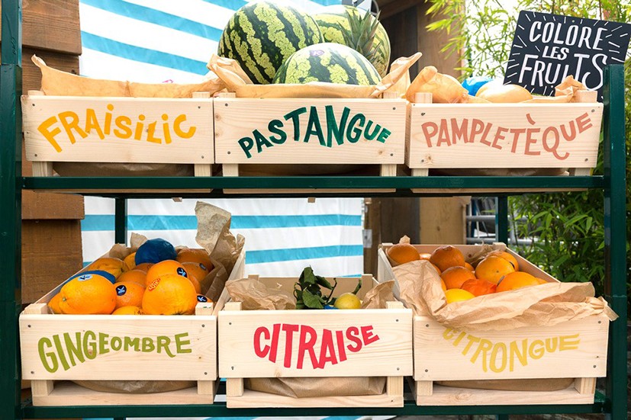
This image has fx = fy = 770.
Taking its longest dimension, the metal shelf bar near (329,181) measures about 3.0 feet.
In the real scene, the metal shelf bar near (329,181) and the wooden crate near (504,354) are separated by 1.3 feet, point to point.
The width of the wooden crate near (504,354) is 1.0 feet.
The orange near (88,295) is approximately 0.3 feet in width.
